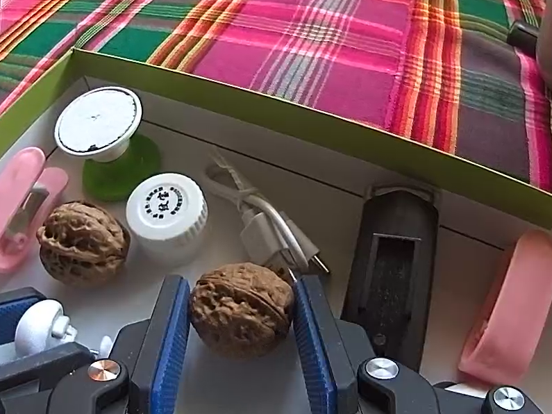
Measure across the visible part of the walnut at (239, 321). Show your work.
Real size ~ 2.7 cm
Edge pixels: (235, 357), (247, 262)
Size in pixels = sqrt((247 - 235)**2 + (357 - 262)**2) = 96 px
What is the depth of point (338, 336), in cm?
8.9
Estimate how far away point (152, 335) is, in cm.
9.1
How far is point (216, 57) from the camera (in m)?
0.215
